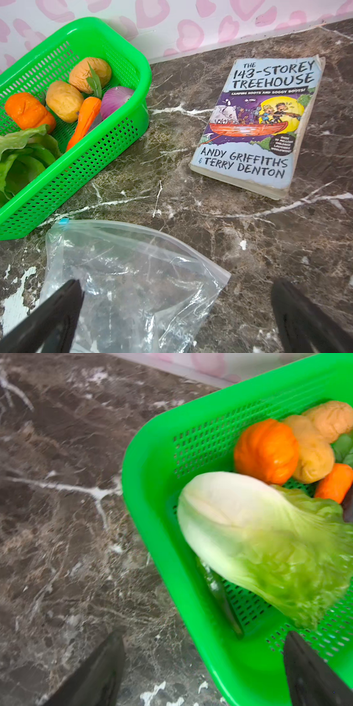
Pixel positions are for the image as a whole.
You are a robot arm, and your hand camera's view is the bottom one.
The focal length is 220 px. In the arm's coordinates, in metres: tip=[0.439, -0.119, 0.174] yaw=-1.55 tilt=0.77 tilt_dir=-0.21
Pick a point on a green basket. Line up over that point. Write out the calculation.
Green basket: at (141, 512)
Spot straight below the gripper: (167, 607)
Error right in the picture ≈ -0.032 m
Error up in the picture ≈ 0.078 m
Picture right, in the arm's axes = (cos(yaw), sin(yaw)) = (cos(-1.55), sin(-1.55)) = (0.021, -1.000)
Picture up, in the arm's axes = (-sin(yaw), cos(yaw)) = (1.000, 0.021)
Move = error right · picture right + error up · picture up = -0.032 · (0.021, -1.000) + 0.078 · (1.000, 0.021) = (0.077, 0.034) m
Goal = tip + move = (0.439, -0.119) + (0.077, 0.034) = (0.516, -0.085) m
Distance to move = √(0.077² + 0.034²) = 0.084 m
Lined up before the move (within 0.02 m)? 0.084 ≥ 0.02, so no
